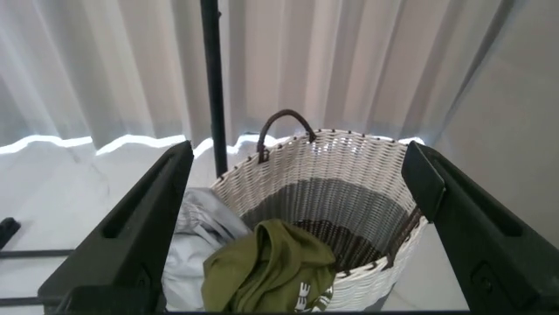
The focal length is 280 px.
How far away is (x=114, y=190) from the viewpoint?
1.064 metres

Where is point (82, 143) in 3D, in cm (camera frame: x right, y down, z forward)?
(-87.9, -6.7, 126.8)

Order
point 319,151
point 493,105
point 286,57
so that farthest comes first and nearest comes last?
point 286,57, point 493,105, point 319,151

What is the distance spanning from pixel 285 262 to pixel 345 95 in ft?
3.606

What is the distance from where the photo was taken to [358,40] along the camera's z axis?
3.783ft

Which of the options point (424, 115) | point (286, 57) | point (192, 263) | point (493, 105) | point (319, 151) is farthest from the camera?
point (424, 115)

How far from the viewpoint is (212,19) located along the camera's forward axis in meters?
0.415

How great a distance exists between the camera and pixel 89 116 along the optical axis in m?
1.198

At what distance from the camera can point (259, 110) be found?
1.315m

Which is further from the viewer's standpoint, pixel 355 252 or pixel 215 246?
pixel 355 252

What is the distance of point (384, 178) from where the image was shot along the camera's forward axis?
0.686m

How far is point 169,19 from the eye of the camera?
1.024 m

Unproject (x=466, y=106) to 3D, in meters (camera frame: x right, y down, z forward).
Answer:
(0.733, -0.199, 1.076)

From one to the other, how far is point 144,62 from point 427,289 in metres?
1.292

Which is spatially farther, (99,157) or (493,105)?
(99,157)

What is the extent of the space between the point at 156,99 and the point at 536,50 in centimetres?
136.9

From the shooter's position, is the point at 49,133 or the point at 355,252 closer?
the point at 355,252

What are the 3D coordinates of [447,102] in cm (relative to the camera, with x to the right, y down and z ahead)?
(82.4, -26.5, 134.7)

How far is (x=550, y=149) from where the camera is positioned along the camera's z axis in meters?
0.769

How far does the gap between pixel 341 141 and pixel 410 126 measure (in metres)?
0.969

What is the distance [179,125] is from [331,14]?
32.40 inches

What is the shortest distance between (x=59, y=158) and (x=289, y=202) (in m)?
1.052

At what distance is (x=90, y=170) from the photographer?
1.138 m
